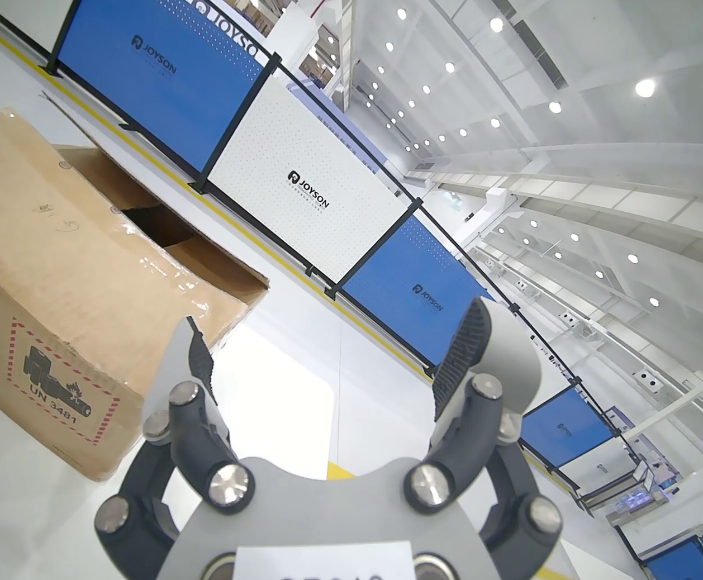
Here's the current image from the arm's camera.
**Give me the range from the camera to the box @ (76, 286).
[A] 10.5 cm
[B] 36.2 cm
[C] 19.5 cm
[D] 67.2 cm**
C

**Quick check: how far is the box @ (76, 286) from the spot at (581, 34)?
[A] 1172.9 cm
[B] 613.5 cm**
B

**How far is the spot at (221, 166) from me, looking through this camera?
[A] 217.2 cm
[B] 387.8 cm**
A

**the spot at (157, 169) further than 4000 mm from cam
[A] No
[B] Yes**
A

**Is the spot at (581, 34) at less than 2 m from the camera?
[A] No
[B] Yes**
A

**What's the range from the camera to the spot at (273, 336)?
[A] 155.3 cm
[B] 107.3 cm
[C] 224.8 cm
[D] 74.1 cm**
A

